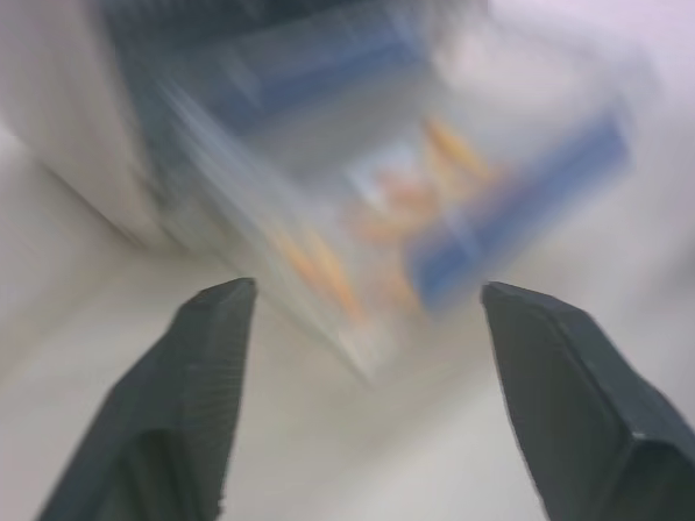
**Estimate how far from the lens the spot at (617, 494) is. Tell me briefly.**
61 mm or so.

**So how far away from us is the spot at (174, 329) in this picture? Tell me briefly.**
About 73 mm.

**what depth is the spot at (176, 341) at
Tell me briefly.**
Approximately 70 mm.

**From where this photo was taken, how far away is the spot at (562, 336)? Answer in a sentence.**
It's roughly 70 mm from the lens.

